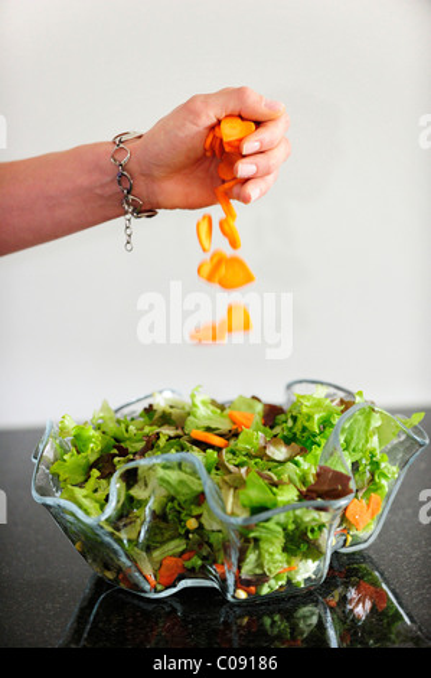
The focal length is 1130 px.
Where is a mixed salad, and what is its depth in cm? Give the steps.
Location: (238, 476)
Opposite edges: (59, 485), (394, 479)
Size in pixels = sqrt((394 - 59)**2 + (485 - 479)**2) = 335 px
True size ~ 23.5 cm
Distance from the camera = focal length * true size / size in pixels = 1130 * 23.5 / 335 = 79.3 cm
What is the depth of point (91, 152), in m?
1.093
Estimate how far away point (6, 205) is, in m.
1.131
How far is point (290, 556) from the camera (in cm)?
76.4
